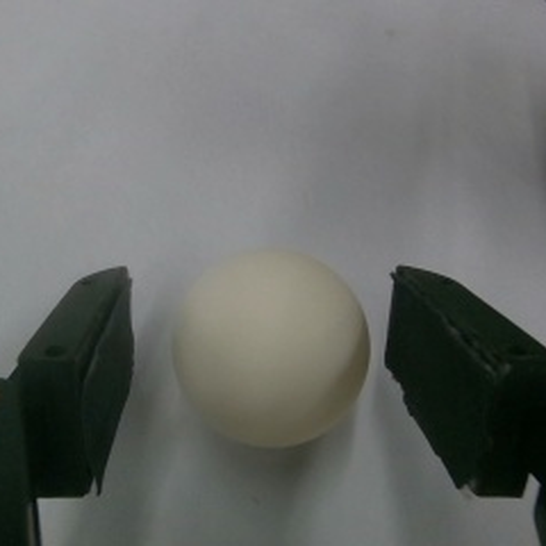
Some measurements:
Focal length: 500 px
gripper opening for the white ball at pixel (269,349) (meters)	0.037
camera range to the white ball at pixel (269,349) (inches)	3.4
